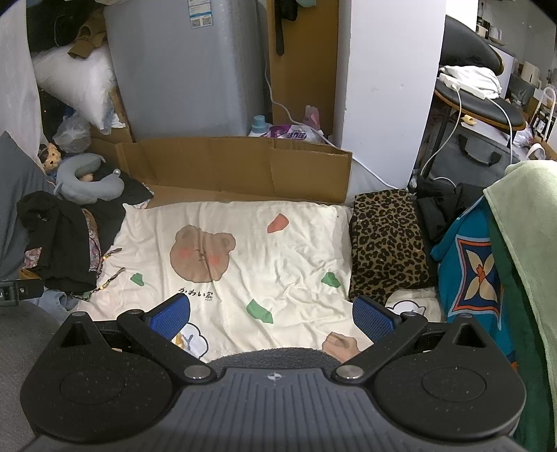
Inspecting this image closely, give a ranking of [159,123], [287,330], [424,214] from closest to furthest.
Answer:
[287,330], [424,214], [159,123]

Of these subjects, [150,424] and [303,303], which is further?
[303,303]

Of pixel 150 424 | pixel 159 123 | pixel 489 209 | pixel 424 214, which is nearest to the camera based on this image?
pixel 150 424

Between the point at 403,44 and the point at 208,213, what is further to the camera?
the point at 208,213

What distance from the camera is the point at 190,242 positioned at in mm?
765

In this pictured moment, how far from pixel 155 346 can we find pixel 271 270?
0.637 metres

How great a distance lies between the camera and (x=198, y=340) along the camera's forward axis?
1.843ft

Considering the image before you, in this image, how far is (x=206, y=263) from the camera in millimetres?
714

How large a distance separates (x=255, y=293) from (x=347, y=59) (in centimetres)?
65.0

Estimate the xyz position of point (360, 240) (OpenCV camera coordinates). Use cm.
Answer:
(21.9, 1.4, 65.2)

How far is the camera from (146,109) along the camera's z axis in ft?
2.539

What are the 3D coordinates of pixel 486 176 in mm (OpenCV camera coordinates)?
(779, -218, 701)

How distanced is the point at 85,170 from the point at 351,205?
1.029 m

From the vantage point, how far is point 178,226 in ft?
2.655

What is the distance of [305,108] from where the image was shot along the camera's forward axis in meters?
0.885

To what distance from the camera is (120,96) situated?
735mm

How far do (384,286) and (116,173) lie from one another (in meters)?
1.008

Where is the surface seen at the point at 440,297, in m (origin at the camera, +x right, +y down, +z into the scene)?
(0.434, 0.166, 0.569)

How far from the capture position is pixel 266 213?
0.834m

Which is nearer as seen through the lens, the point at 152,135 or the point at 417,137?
the point at 417,137

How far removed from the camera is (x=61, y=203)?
2.079ft

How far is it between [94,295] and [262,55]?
1.080 metres

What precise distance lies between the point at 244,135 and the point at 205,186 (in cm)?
26.7
